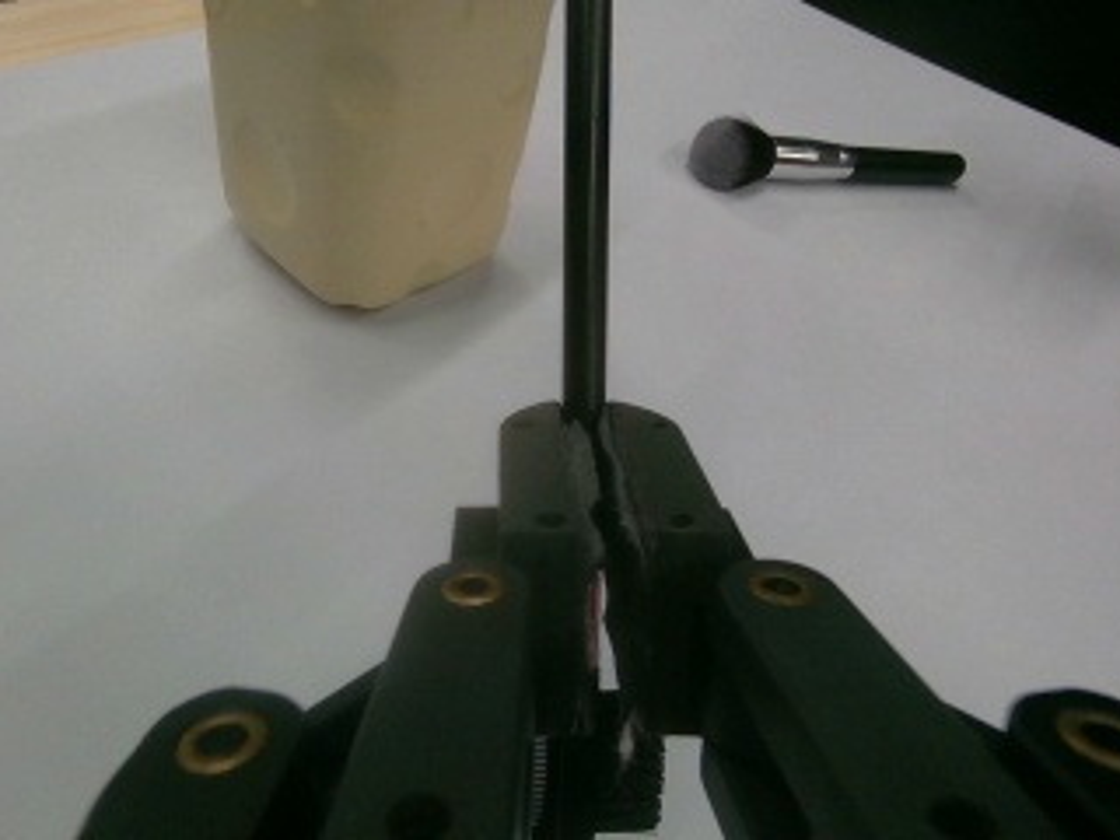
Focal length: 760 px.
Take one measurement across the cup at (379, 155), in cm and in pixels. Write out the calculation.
Physical size ~ 9.6 cm
Endpoints: (222, 155), (523, 155)
Size in pixels = 523 - 222 = 301 px
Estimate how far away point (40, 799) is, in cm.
15.2
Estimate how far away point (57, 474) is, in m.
0.199
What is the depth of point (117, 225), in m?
0.263
